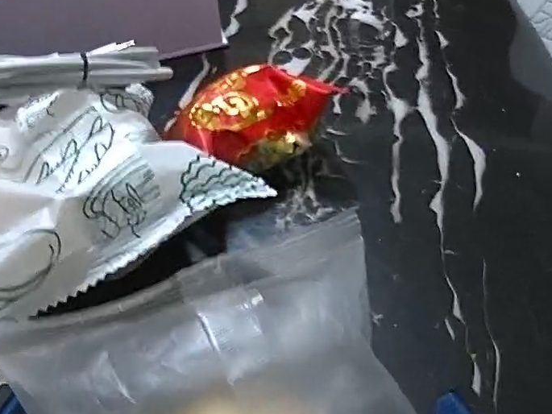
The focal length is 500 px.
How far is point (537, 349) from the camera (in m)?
0.124
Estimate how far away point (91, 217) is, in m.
0.114
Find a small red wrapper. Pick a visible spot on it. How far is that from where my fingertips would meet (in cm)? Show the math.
Where the fingertips would meet: pixel (240, 380), depth ≈ 12.9 cm
Small red wrapper: pixel (257, 117), depth ≈ 15.8 cm
Ahead = object depth - fingertip depth = 15.8 - 12.9 = 2.9 cm
Right of the fingertips ≈ 0.6 cm
Down from the fingertips ≈ -7.8 cm
Straight-line distance = √(ahead² + right² + down²) = √(2.9² + 0.6² + (-7.8)²) = 8.3 cm
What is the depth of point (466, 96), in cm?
19.9
